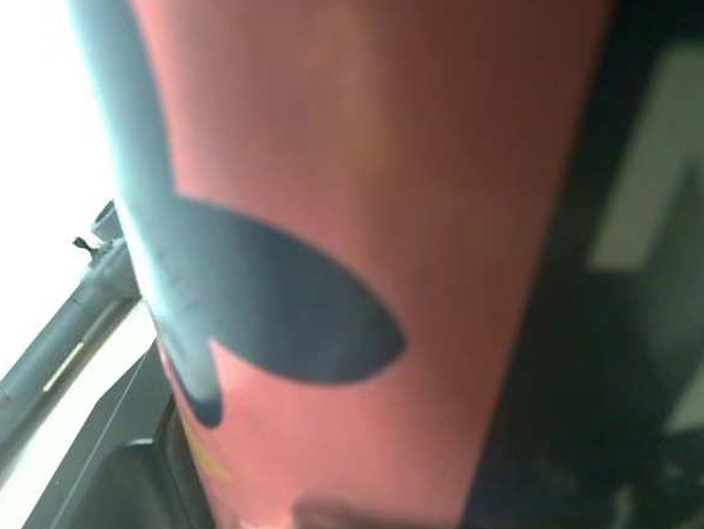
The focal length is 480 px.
How far are pixel column 398, row 169 and the spot at column 369, row 262 from each other in meters? Digits only. 0.009
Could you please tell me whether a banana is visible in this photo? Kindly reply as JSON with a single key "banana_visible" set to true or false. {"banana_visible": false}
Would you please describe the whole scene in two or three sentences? A blurry close-up of a curved, reddish-pink surface with a dark, leaf-like shape printed on it fills much of the view. A black area with pale markings is on the right. On the left, a grey, rod-like part and some dark shapes stand out against a very bright background.
Depth reading at pixel column 398, row 128 in meters? Digits only. 0.038
What's the z-distance of the spot at column 369, row 262 from the camera in meters? Digits only. 0.044
dist pixel column 319, row 344 to pixel column 608, row 172 in meters? Digits only. 0.031
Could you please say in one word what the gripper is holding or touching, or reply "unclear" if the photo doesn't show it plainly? Unclear
